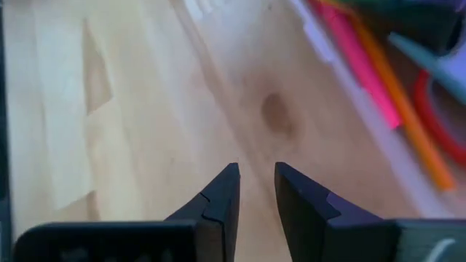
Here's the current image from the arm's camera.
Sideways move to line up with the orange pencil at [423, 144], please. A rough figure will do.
Right: 0.08 metres
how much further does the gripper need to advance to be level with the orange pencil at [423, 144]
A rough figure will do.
0.01 metres
